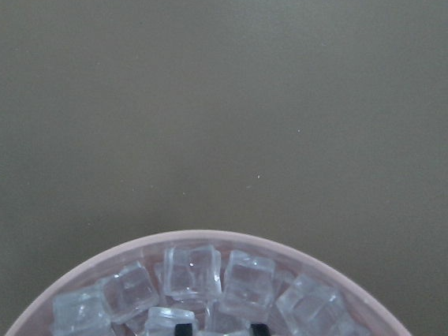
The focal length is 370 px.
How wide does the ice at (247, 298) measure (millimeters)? 24 mm.
